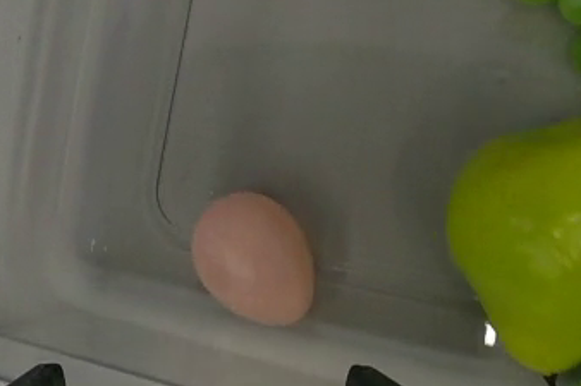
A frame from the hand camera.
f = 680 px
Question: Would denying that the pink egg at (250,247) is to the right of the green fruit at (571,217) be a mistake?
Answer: no

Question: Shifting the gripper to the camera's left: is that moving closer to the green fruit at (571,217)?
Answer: no

